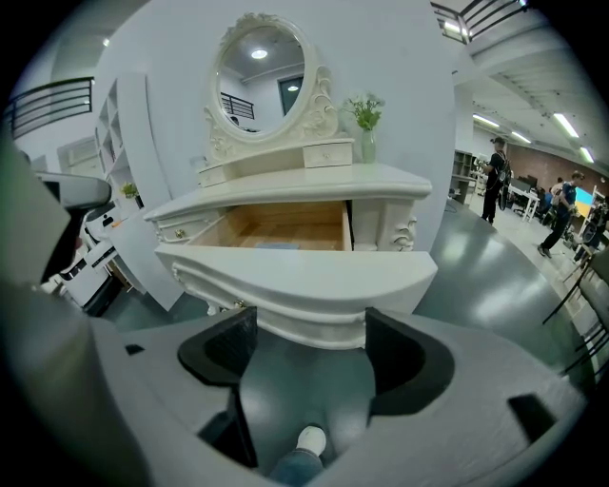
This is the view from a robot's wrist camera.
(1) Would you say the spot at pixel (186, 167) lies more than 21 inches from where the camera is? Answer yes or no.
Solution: Yes.
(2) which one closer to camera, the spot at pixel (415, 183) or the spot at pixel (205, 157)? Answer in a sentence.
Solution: The spot at pixel (415, 183) and the spot at pixel (205, 157) differ in depth, and the closer of them is the spot at pixel (415, 183).
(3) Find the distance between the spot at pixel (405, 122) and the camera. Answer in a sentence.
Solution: From the viewpoint of this photo, the spot at pixel (405, 122) is 16.5 inches away.
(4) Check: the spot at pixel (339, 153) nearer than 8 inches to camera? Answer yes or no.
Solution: No.
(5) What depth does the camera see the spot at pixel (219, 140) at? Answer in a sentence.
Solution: The spot at pixel (219, 140) sits 22.7 inches from the camera.
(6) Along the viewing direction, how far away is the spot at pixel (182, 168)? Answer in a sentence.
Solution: The spot at pixel (182, 168) lies at roughly 29.3 inches from the camera.
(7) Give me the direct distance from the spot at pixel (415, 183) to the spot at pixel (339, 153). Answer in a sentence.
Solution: Taking depth into account, the spot at pixel (415, 183) and the spot at pixel (339, 153) are 12.6 inches apart.
